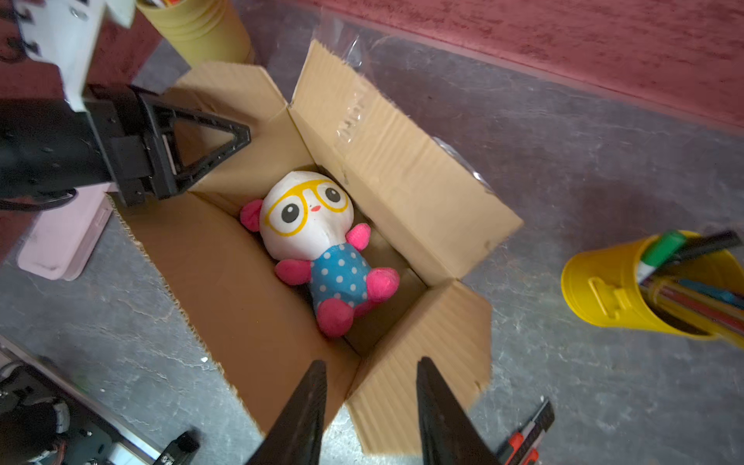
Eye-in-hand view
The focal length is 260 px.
In this wrist-cam shot, is the express box located at <225, 273> right of the fingers?
Answer:
Nope
how far is the plush doll located at <306, 217> in front of gripper along the direction its pointing
[centimetres] No need to be exact. Tell me briefly.
Answer:
Approx. 22 cm.
How far forward until the jaws are level with the express box located at <225, 273> (centimetres)? No need to be exact. Tell me briefly.
Answer:
13 cm or so.
How far to the side of the end effector does the plush doll located at <306, 217> lie (centimetres)? No need to be exact. Tell me briefly.
Answer:
About 7 cm left.
